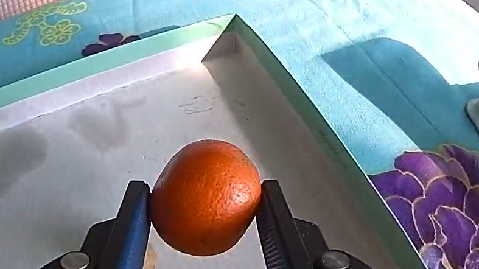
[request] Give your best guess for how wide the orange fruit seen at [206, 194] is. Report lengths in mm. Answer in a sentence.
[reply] In reality, the orange fruit seen at [206, 194] is 31 millimetres wide.
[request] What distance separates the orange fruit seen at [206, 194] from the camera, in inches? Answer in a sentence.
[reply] The orange fruit seen at [206, 194] is at a depth of 4.1 inches.
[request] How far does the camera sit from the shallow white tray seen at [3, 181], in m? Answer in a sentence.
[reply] The camera sees the shallow white tray seen at [3, 181] at a depth of 0.206 metres.
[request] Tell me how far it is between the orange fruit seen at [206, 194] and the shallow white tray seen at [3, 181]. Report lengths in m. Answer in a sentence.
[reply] The estimated distance from the shallow white tray seen at [3, 181] to the orange fruit seen at [206, 194] is 0.162 metres.
